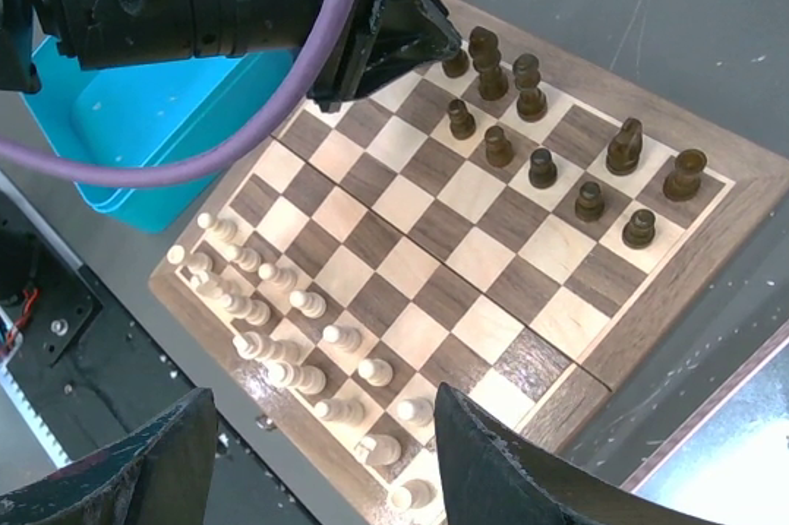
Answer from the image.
Which side of the dark pawn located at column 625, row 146 is its far side from the gripper, left or right, as the camera sees it?
right
Which vertical line of a 3x3 composition grid lies closer to the dark pawn: right or left?
right
